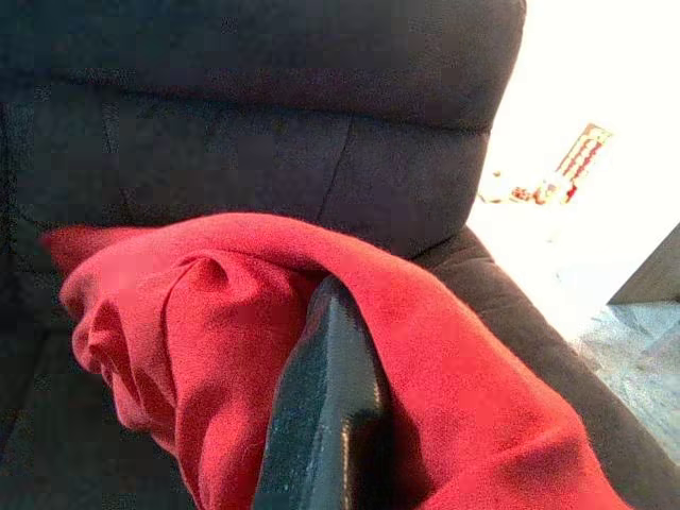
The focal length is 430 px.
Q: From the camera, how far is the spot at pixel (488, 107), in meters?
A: 0.635 m
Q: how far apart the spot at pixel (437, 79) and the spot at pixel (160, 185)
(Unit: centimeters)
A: 37.2 cm
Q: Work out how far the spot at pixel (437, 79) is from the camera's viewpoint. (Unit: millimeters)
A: 564 mm
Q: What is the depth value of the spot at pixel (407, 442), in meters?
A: 0.059 m
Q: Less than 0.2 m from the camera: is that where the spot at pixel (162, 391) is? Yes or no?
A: Yes
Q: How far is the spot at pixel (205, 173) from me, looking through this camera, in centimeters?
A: 51.6 cm
